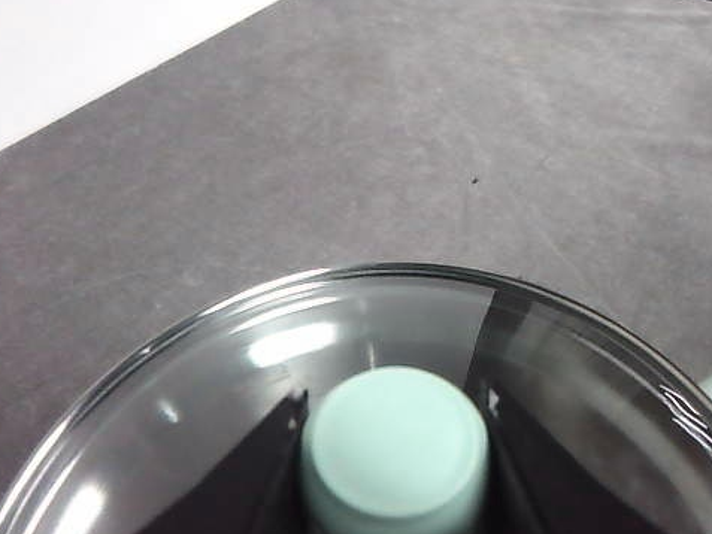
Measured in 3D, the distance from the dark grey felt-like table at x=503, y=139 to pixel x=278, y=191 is 6.5 inches.
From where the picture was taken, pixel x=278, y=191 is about 17.4 inches away.
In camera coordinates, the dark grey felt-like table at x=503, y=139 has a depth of 18.8 inches.
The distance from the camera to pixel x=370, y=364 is 5.9 inches.
